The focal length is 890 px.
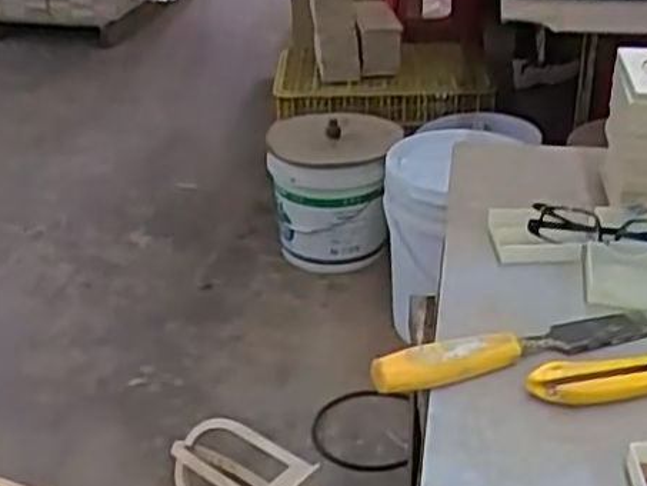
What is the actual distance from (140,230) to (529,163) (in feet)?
4.625

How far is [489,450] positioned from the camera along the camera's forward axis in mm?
577

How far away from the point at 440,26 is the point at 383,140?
2.642 feet

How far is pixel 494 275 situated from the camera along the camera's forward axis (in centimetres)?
75.0

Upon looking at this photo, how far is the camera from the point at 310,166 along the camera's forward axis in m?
1.936

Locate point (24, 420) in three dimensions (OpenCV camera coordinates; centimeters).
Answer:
(-54.9, 32.7, 166.2)

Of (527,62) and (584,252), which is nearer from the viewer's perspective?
(584,252)

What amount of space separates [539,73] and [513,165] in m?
1.596

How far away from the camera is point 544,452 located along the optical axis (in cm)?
57.6

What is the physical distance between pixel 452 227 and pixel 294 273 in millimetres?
1131

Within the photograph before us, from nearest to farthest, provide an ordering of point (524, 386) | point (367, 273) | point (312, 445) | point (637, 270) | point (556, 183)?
point (524, 386) < point (637, 270) < point (556, 183) < point (312, 445) < point (367, 273)

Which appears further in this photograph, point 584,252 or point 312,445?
point 312,445

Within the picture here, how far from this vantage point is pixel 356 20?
224.3cm

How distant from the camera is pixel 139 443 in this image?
5.219ft

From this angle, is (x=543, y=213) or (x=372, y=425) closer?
(x=543, y=213)

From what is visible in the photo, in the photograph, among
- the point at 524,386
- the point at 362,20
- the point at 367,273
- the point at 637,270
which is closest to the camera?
the point at 524,386

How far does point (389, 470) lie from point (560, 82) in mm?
1311

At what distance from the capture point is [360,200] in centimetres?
190.8

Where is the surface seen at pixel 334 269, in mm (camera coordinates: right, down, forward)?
(27, 60, 2038)

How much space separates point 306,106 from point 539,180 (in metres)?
1.339

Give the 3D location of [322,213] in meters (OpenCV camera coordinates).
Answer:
(-0.003, -0.064, 1.949)

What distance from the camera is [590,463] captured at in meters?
0.561

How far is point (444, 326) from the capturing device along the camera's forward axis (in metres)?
0.742
